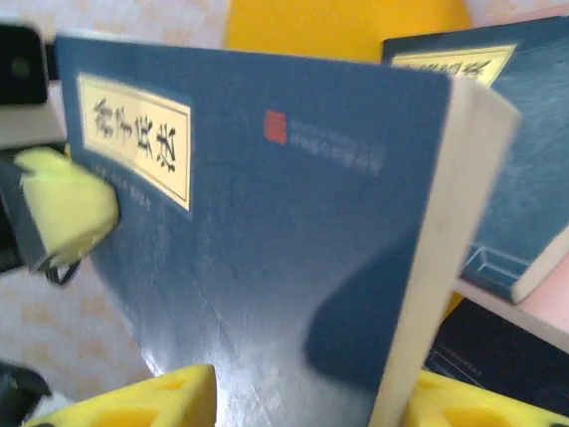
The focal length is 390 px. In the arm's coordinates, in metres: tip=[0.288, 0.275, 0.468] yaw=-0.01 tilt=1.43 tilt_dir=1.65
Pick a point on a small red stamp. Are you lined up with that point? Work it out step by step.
Small red stamp: at (275, 126)
Spot straight below the gripper: (300, 382)
Error right in the picture ≈ 0.026 m, after correcting for the viewing angle (in raw pixels, the point is left of the landing spot)
Error up in the picture ≈ 0.020 m
Picture right, in the arm's axes = (cos(yaw), sin(yaw)) = (cos(-0.01), sin(-0.01)) = (1.000, -0.010)
Picture up, in the arm's axes = (-sin(yaw), cos(yaw)) = (0.010, 1.000)
Move = error right × picture right + error up × picture up = 0.026 × (1.000, -0.010) + 0.020 × (0.010, 1.000) = (0.026, 0.020) m
New position = tip + move = (0.288, 0.275) + (0.026, 0.020) = (0.314, 0.295) m
Distance to move = √(0.026² + 0.020²) = 0.033 m
Lined up (within 0.02 m)? 0.033 ≥ 0.02, so no
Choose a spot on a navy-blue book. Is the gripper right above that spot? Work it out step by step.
Navy-blue book: at (275, 259)
Spot straight below the gripper: (300, 382)
Error right in the picture ≈ 0.011 m, after correcting for the viewing angle (in raw pixels, the point is left of the landing spot)
Error up in the picture ≈ 0.011 m
Picture right, in the arm's axes = (cos(yaw), sin(yaw)) = (cos(-0.01), sin(-0.01)) = (1.000, -0.010)
Picture up, in the arm's axes = (-sin(yaw), cos(yaw)) = (0.010, 1.000)
Move = error right × picture right + error up × picture up = 0.011 × (1.000, -0.010) + 0.011 × (0.010, 1.000) = (0.011, 0.011) m
New position = tip + move = (0.288, 0.275) + (0.011, 0.011) = (0.299, 0.286) m
Distance to move = √(0.011² + 0.011²) = 0.016 m
Lined up (within 0.02 m)? 0.016 < 0.02, so yes
